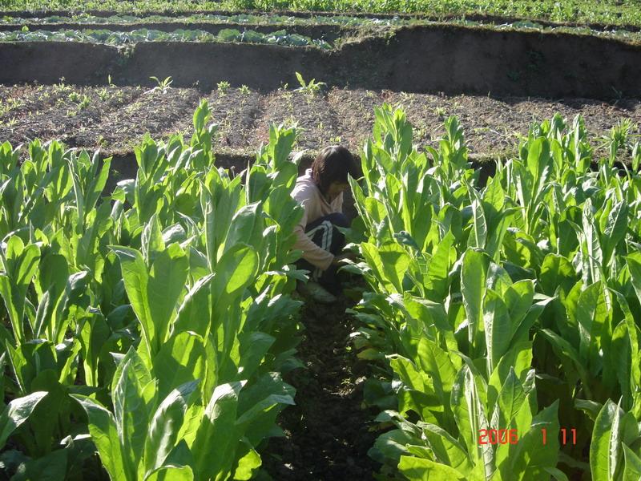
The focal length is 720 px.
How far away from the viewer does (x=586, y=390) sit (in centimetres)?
232

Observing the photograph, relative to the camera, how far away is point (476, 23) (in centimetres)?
1471

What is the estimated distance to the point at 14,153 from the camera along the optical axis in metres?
4.24

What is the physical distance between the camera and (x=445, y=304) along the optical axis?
251cm

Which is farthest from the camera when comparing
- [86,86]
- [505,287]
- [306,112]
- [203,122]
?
[86,86]

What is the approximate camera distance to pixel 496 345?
2.05m

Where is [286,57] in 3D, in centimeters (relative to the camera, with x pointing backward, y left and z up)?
(-1184, 56, 300)

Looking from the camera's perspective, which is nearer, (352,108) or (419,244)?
(419,244)

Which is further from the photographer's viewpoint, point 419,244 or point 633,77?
point 633,77

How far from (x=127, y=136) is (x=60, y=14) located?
12.7 m

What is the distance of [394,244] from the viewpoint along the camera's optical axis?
2791 mm

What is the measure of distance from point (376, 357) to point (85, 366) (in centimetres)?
141

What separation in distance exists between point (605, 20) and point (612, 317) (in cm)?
1909

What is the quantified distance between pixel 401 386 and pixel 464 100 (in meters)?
8.35

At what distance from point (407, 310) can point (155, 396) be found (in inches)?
39.0

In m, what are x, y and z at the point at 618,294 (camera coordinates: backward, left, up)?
(-2.04, -0.84, -0.15)

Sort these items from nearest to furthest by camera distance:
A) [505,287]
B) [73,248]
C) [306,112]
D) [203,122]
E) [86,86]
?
1. [505,287]
2. [73,248]
3. [203,122]
4. [306,112]
5. [86,86]

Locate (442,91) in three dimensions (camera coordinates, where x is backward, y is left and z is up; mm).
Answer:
(-12086, -2041, 2483)

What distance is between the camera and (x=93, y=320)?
2432 mm

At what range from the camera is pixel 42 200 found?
3.56 meters

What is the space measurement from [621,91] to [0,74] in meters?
10.2

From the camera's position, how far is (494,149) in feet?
23.5

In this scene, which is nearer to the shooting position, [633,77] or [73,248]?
[73,248]
